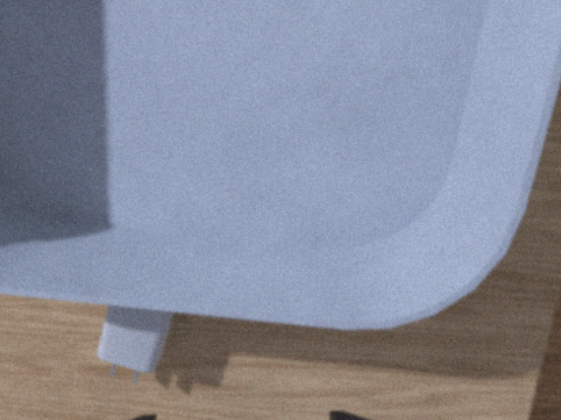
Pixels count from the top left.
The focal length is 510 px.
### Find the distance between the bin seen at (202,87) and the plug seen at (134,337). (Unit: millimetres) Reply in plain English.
The distance of the bin seen at (202,87) from the plug seen at (134,337) is about 126 mm.

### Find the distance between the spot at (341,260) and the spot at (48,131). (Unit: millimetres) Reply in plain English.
The distance of the spot at (341,260) from the spot at (48,131) is about 156 mm.

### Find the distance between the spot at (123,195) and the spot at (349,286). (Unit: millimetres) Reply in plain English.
The distance of the spot at (123,195) from the spot at (349,286) is about 121 mm.

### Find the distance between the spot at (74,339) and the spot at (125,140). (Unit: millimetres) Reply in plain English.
The distance of the spot at (74,339) from the spot at (125,140) is about 124 mm.

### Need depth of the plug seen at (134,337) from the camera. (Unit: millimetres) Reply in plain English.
By my estimate, the plug seen at (134,337) is 250 mm from the camera.

